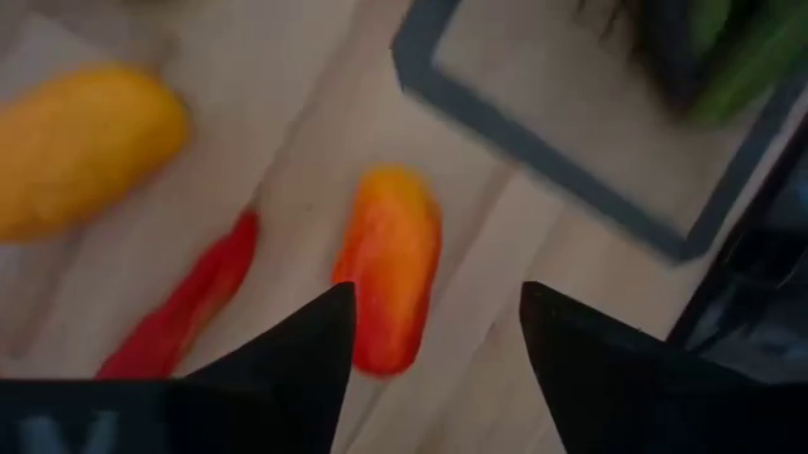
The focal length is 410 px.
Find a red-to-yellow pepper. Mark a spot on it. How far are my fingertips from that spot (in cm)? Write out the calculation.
Where the fingertips would meet: pixel (444, 302), depth ≈ 11.0 cm
Red-to-yellow pepper: pixel (392, 251), depth ≈ 21.6 cm
Ahead = object depth − fingertip depth = 21.6 − 11.0 = 10.6 cm
Right of the fingertips ≈ -1.8 cm
Down from the fingertips ≈ -0.8 cm
Straight-line distance = √(ahead² + right² + down²) = √(10.6² + (-1.8)² + (-0.8)²) = 10.8 cm
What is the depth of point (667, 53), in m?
0.27
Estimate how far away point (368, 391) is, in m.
0.29
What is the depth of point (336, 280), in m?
0.23
